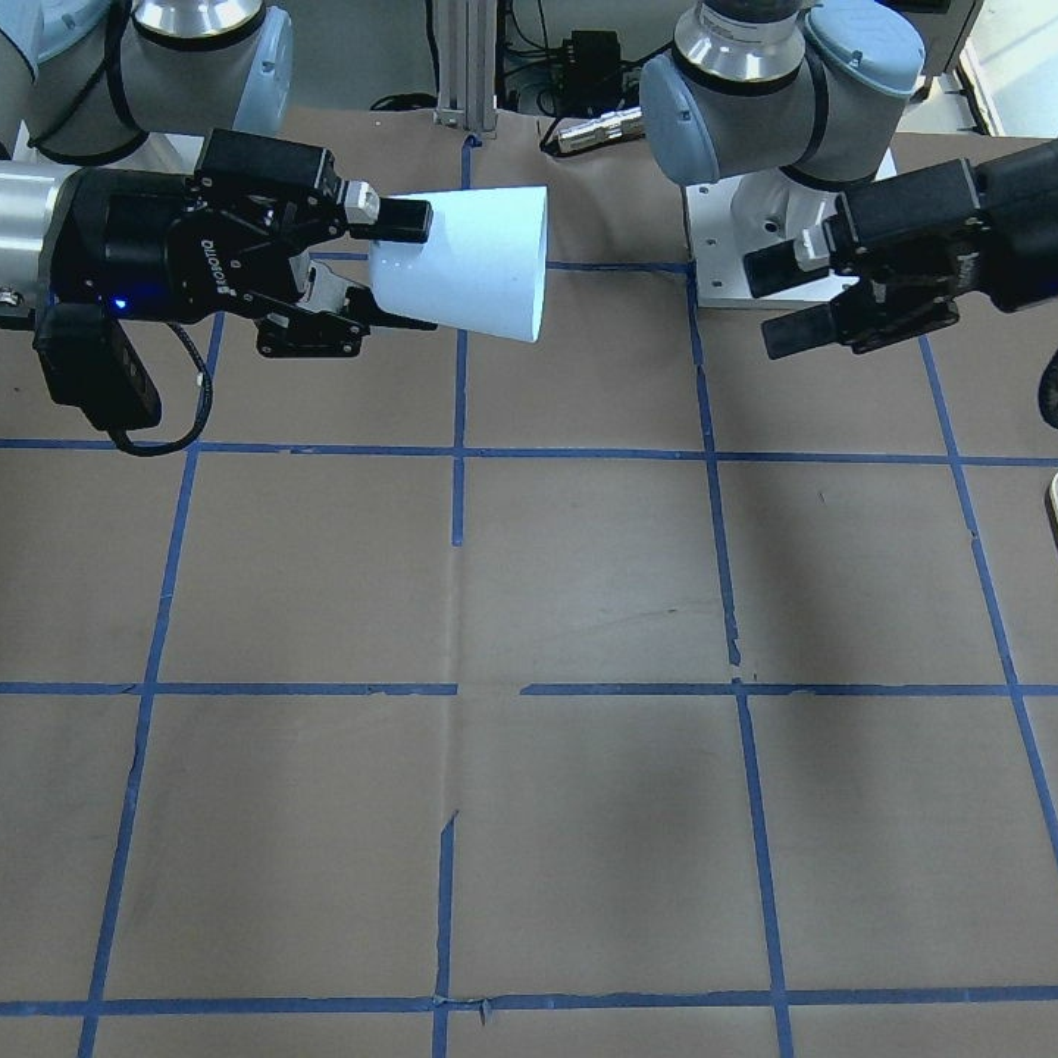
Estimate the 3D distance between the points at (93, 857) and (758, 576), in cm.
59.0
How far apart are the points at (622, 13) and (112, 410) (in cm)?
223.1
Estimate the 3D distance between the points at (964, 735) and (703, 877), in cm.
25.7
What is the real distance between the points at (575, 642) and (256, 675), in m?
0.27
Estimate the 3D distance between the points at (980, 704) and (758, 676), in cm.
18.8
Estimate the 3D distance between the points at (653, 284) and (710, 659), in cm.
43.0
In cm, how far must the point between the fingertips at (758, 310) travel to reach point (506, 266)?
13.6
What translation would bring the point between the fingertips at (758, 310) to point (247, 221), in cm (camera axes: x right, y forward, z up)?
-25.7, -3.6, 3.6
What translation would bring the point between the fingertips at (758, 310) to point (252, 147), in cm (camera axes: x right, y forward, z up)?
-24.8, -6.0, 6.2
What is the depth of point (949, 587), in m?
0.92
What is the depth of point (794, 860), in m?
0.80
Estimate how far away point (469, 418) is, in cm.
98.7
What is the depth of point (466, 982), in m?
0.74
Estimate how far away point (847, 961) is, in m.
0.76
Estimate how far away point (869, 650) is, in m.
0.89
